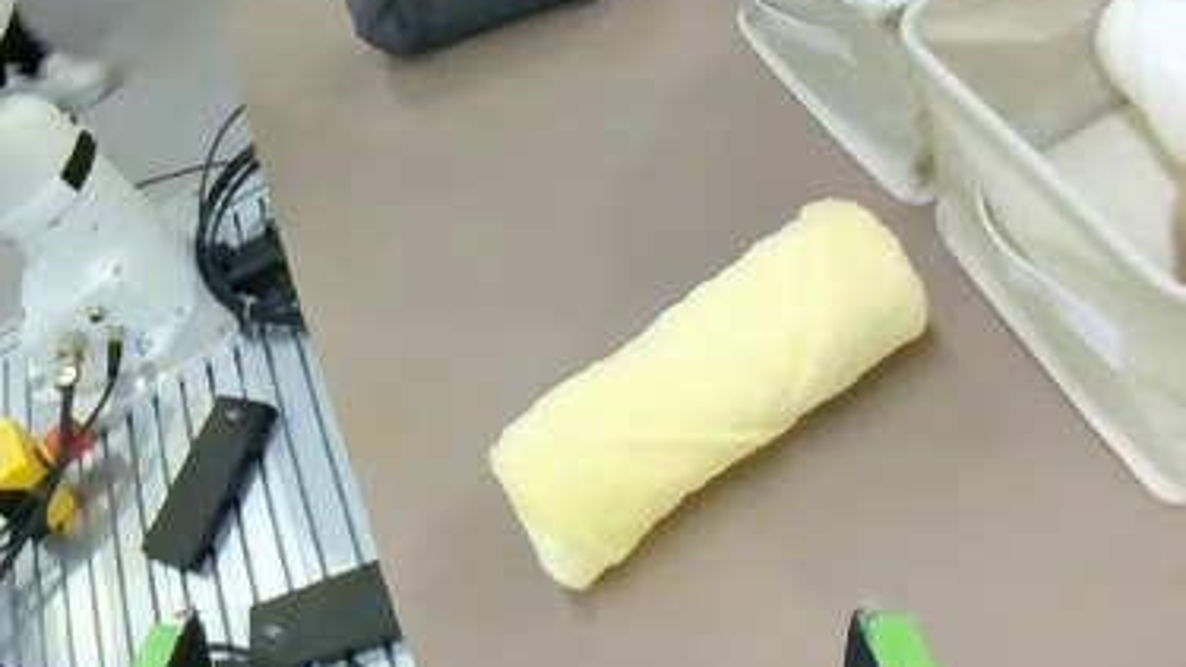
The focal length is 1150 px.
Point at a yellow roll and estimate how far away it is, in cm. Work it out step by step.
Position in the image: (823, 298)
Edge pixels: (524, 523), (896, 240)
Size in pixels = sqrt((896 - 524)^2 + (523 - 240)^2) = 467 px
True size: about 21.8 cm
Depth = focal length * true size / size in pixels = 1150 * 21.8 / 467 = 53.7 cm
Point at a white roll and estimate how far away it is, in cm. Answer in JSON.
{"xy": [1181, 52], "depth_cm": 49.0}
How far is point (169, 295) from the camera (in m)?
1.007
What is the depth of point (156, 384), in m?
1.002
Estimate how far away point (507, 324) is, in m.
0.680
